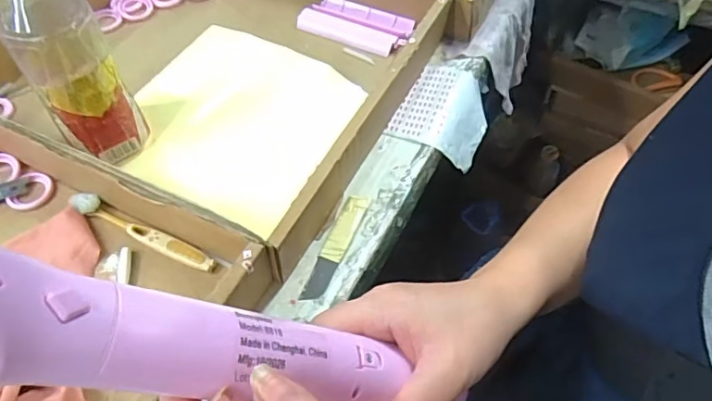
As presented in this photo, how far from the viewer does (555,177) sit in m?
1.056

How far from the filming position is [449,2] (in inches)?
21.34

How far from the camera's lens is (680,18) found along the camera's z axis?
661 mm

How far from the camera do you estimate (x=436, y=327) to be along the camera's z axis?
0.269 metres

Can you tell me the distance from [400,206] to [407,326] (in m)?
0.203

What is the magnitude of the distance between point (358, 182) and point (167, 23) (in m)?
0.304

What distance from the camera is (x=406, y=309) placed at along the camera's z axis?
0.898 feet

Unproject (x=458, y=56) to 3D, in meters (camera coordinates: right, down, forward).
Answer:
(0.110, -0.154, 0.571)

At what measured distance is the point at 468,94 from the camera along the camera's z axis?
21.40 inches

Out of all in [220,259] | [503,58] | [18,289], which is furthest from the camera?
[503,58]

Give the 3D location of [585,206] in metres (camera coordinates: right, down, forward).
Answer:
(0.154, 0.004, 0.355)

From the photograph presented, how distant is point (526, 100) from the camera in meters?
0.956

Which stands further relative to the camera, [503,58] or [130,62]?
[503,58]

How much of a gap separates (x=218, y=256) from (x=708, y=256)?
0.322 meters

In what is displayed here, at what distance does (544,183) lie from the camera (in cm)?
106.7

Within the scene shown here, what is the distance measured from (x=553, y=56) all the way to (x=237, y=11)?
1.967ft

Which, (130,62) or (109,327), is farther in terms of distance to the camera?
(130,62)

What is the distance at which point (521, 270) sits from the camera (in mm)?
313

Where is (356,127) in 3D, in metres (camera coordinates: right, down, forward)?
(0.001, -0.060, 0.439)

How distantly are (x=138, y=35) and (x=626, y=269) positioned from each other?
533 millimetres

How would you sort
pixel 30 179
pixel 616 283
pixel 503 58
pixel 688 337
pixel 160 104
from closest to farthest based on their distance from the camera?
pixel 688 337, pixel 616 283, pixel 30 179, pixel 160 104, pixel 503 58

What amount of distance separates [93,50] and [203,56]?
0.158 meters
